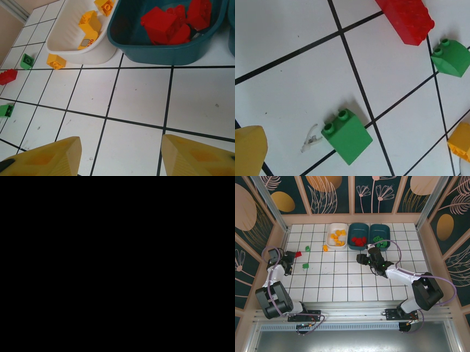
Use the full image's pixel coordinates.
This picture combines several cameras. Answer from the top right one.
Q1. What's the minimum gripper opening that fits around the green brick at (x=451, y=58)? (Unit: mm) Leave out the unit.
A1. 45

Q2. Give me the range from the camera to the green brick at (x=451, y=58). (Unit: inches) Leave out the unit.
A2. 9.6

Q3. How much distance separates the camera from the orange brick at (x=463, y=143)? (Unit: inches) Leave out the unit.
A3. 11.7

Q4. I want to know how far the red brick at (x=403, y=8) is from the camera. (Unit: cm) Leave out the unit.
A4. 19.1

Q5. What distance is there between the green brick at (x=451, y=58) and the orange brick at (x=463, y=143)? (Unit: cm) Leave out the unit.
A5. 13.4

